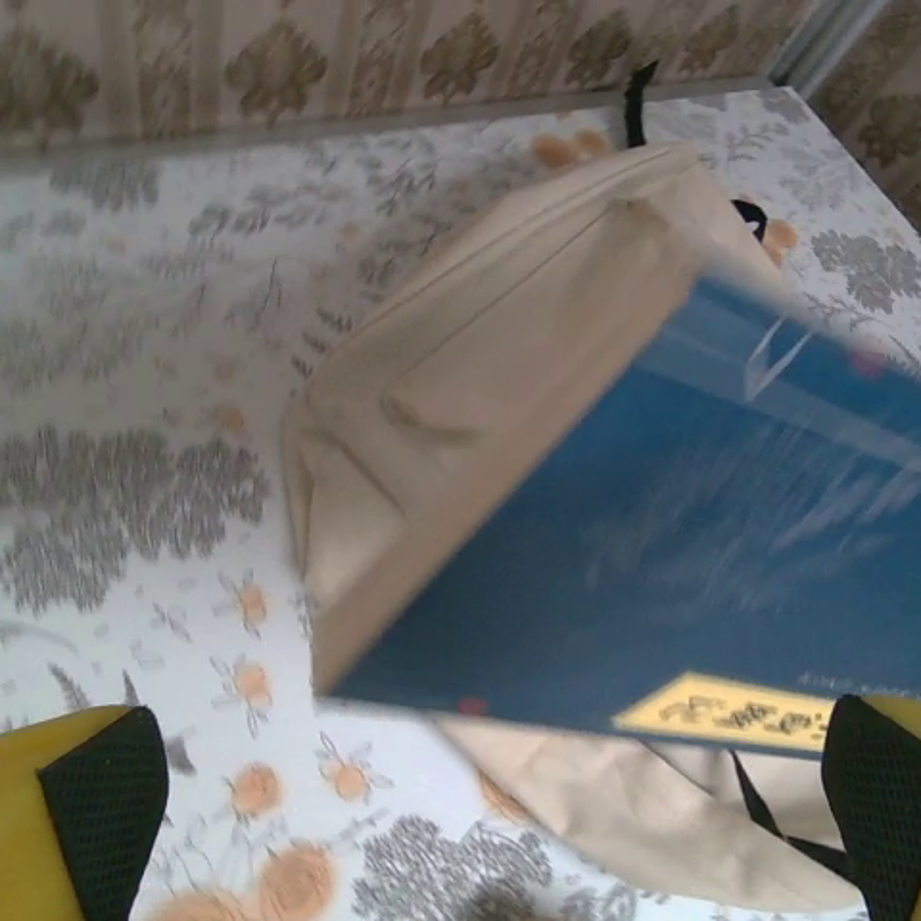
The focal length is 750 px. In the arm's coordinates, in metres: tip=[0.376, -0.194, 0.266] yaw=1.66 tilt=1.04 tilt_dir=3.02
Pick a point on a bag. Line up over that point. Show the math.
Bag: pixel (578, 258)
Where the gripper would land: (285, 858)
Offset right in the picture ~ 0.116 m
Offset up in the picture ~ 0.295 m
Picture right, in the arm's axes = (cos(yaw), sin(yaw)) = (cos(1.66), sin(1.66)) = (-0.089, 0.996)
Picture up, in the arm's axes = (-sin(yaw), cos(yaw)) = (-0.996, -0.089)
Move = offset right * picture right + offset up * picture up = 0.116 * (-0.089, 0.996) + 0.295 * (-0.996, -0.089) = (-0.304, 0.089) m
Target = tip + move = (0.376, -0.194) + (-0.304, 0.089) = (0.072, -0.105) m
Length of the move = sqrt((-0.304)**2 + 0.089**2) = 0.317 m
Lined up before the move (within 0.02 m)? 0.317 >= 0.02, so no
